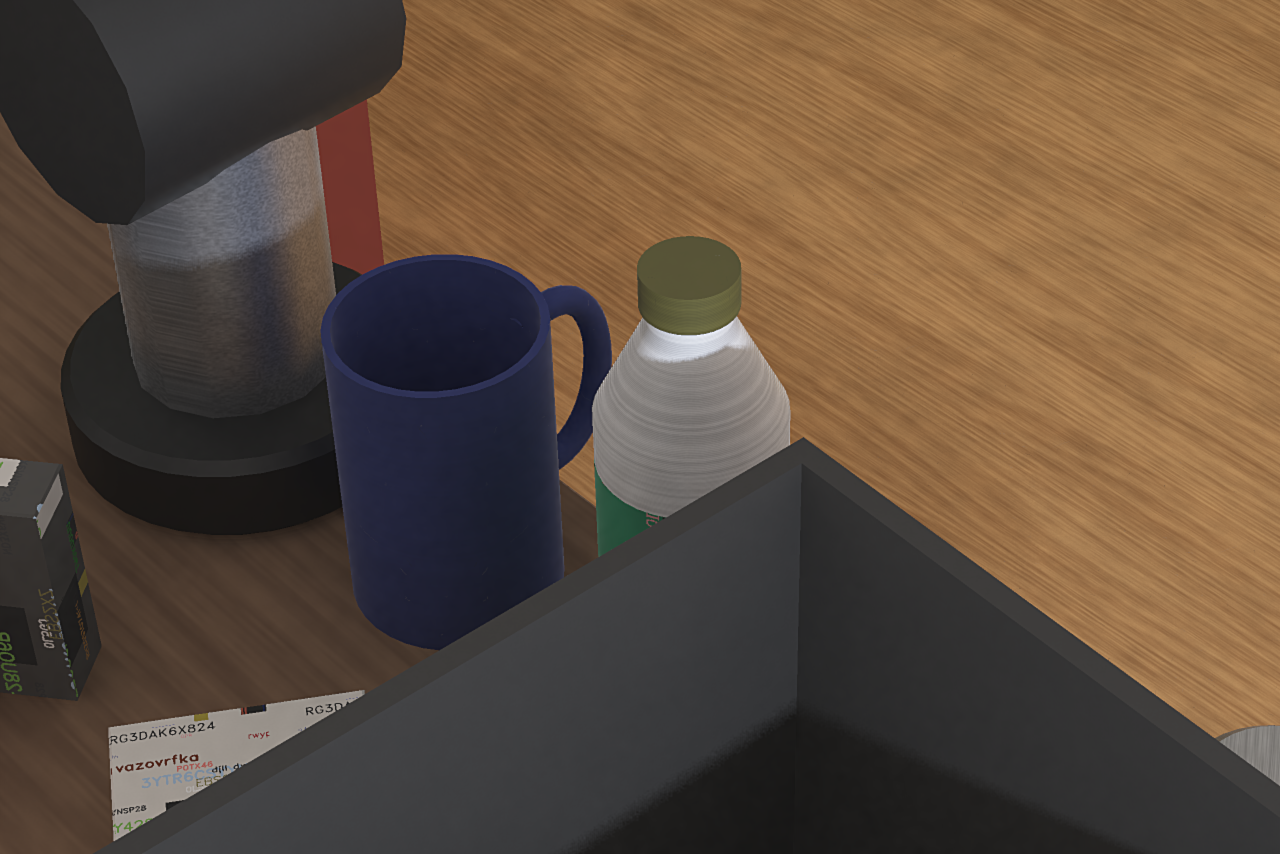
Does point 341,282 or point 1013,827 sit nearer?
point 1013,827

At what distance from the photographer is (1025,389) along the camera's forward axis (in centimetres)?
213.4

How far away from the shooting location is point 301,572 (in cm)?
95.1

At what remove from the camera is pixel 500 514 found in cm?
88.7

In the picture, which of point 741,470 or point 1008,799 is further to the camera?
point 741,470

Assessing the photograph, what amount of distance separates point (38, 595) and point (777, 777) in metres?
0.247

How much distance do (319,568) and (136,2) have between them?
0.216m

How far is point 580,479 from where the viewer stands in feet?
6.780

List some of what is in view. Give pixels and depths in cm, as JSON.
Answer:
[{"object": "mug", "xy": [455, 455], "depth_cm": 86.4}]

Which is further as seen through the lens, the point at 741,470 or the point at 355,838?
the point at 741,470

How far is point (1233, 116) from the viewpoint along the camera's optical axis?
2.406 m

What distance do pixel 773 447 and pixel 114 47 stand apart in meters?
0.233

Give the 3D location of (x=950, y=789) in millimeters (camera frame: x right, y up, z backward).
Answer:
(84, -98, -747)

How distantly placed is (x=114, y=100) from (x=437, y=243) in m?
1.451

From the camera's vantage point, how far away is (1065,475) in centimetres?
205.7

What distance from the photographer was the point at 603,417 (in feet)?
2.671

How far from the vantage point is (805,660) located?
0.778 metres

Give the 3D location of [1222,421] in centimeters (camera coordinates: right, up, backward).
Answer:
(44.5, 0.4, -210.0)
